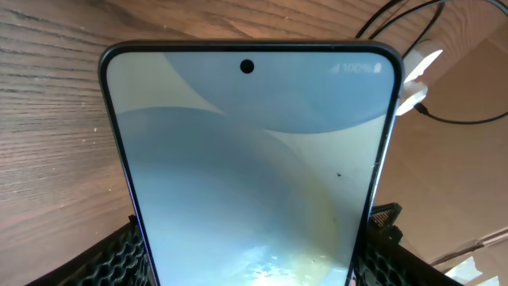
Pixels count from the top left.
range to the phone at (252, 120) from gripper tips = 2 inches
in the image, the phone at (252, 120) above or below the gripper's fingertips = above
